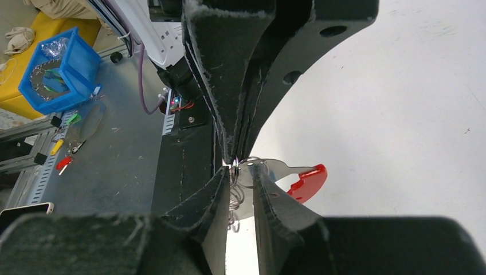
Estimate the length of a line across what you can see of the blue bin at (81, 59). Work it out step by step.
True size ≈ 24.2 cm
Edges: (27, 99), (92, 49)
Size in pixels = √((92 − 27)² + (99 − 49)²) = 82 px
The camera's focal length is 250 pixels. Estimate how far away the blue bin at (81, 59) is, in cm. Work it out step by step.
Depth = focal length × true size / size in pixels = 250 × 24.2 / 82 = 73.8 cm
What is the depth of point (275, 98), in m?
0.12
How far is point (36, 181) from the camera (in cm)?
64.8
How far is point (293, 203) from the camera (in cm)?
8.7
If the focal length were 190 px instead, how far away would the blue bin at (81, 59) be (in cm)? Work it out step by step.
Depth = focal length × true size / size in pixels = 190 × 24.2 / 82 = 56.1 cm
